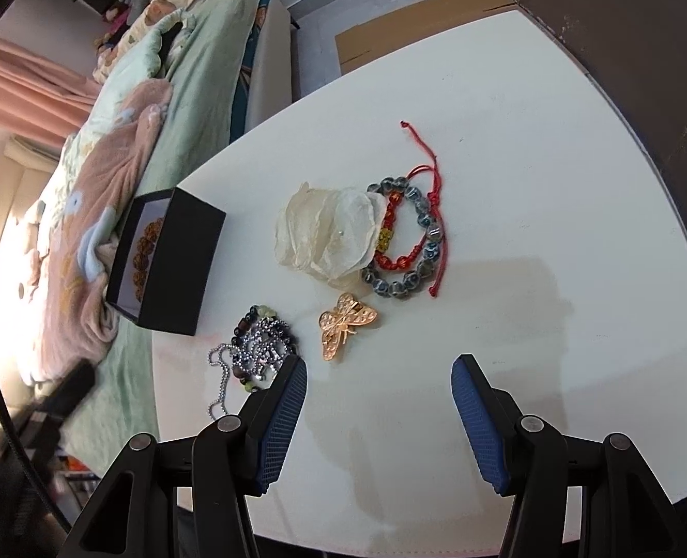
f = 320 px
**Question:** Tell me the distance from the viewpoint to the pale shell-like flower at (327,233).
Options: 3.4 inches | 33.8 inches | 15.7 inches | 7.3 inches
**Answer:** 7.3 inches

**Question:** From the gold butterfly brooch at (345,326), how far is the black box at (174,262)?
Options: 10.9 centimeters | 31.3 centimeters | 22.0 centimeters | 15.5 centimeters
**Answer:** 15.5 centimeters

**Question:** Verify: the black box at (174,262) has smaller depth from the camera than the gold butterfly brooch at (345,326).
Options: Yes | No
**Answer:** No

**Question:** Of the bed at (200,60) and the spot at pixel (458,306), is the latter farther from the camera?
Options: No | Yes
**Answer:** No

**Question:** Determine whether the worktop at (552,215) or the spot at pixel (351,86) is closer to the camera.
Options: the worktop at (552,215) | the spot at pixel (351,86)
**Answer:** the worktop at (552,215)

